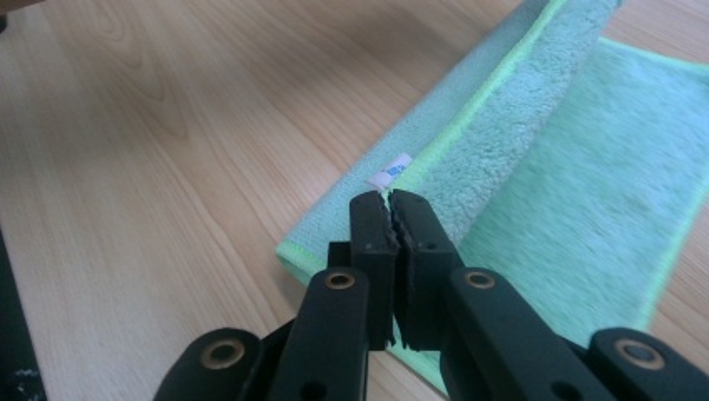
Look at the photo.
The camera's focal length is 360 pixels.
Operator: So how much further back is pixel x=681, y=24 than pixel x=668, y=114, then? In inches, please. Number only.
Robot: 1.7
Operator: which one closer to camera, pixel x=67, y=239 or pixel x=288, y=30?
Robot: pixel x=67, y=239
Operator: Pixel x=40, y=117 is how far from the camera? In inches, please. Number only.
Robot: 8.7
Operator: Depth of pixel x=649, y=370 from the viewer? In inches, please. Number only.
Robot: 2.0
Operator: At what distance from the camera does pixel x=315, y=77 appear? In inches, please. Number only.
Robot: 9.1
